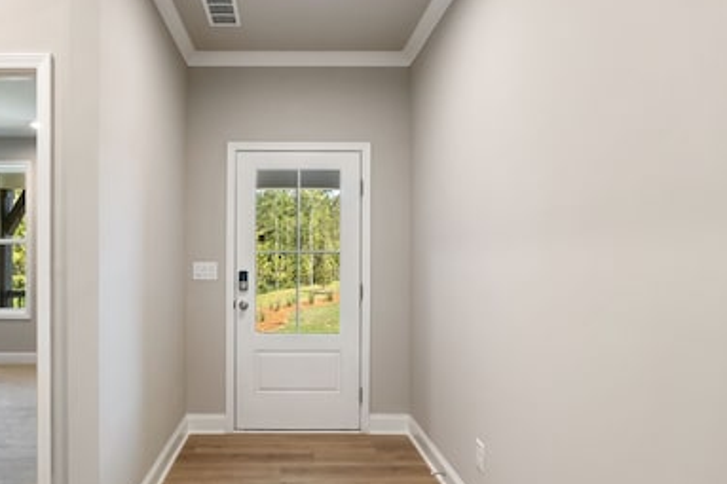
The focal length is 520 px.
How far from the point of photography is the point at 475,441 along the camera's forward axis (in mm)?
2520

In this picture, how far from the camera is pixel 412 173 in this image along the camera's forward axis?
3.76m

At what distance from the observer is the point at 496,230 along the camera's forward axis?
2319 mm

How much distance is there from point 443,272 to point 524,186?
1059 millimetres

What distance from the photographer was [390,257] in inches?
149

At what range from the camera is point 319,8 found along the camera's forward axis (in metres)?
3.03

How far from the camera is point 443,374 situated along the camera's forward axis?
9.95 ft

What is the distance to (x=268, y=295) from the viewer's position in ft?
12.0

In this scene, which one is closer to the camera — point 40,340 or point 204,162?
point 40,340

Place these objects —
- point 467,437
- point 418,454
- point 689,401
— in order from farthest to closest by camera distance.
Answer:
point 418,454
point 467,437
point 689,401

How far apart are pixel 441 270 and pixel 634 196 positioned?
167 centimetres

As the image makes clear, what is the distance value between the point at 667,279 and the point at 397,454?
7.93 ft

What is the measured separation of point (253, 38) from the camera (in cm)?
337

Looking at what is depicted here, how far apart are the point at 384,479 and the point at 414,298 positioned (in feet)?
3.98

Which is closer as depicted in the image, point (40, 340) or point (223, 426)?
point (40, 340)

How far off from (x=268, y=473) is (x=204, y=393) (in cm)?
89

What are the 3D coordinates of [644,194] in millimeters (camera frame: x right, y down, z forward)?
(669, -112, 1414)

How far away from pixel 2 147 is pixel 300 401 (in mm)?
5232

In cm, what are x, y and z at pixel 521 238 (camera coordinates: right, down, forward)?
(57, -1, 209)

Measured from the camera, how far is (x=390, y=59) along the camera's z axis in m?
3.76

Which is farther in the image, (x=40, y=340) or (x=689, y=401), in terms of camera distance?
(x=40, y=340)

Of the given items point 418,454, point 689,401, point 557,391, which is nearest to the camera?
point 689,401

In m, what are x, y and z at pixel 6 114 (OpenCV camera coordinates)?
(-3.92, -1.40, 5.20)
